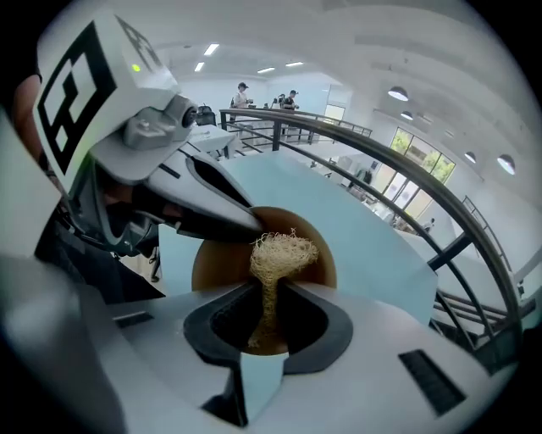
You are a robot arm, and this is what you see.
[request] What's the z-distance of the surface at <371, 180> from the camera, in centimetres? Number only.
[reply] 553.5
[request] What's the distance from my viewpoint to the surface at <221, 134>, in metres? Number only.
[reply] 1.299
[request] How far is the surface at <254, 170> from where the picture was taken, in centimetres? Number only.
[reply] 67.3
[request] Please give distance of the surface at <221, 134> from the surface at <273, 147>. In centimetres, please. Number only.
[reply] 71.2
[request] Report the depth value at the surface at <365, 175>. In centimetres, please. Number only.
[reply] 565.1
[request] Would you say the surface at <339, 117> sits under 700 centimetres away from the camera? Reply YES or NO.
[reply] YES
